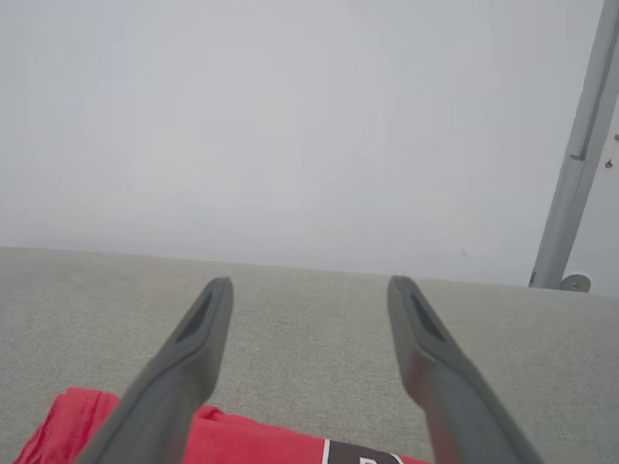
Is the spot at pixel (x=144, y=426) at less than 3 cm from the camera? No.
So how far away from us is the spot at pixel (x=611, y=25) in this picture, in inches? Approx. 18 in.
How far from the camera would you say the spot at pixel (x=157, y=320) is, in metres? Approx. 0.37 m.
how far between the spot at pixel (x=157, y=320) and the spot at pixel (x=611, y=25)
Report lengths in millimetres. Approx. 635 mm.
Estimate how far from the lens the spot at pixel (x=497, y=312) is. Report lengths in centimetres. Approx. 37 cm.
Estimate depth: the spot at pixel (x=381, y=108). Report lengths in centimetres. Approx. 53 cm.
